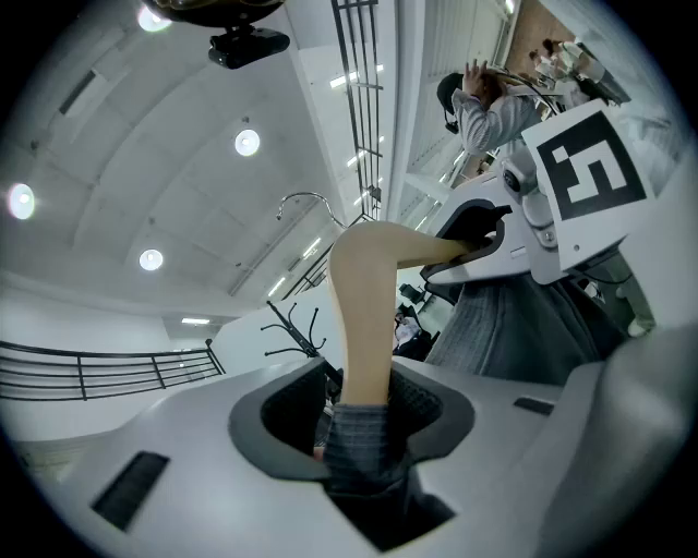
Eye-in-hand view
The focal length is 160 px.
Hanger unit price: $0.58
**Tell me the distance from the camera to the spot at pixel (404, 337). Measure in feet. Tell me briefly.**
8.2 ft from the camera.

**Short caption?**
Robot handling a wooden clothes hanger

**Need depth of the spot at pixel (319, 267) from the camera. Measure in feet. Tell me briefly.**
About 17.0 ft.

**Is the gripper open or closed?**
It looks closed around part of the hanger.

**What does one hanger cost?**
$0.58

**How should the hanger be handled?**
Grip it firmly and keep the hook clear

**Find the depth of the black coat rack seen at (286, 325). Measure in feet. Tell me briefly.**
I'd estimate 3.0 ft.

